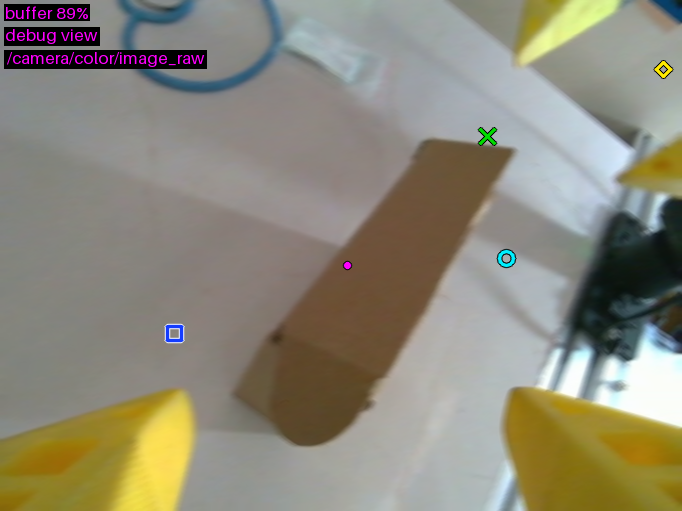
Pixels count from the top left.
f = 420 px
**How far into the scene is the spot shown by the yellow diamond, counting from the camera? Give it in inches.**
23.2 in

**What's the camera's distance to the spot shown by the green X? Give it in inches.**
20.2 in

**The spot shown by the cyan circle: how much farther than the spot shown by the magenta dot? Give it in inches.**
9.9 in

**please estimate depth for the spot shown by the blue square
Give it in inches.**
11.8 in

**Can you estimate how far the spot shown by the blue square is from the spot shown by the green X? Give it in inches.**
16.5 in

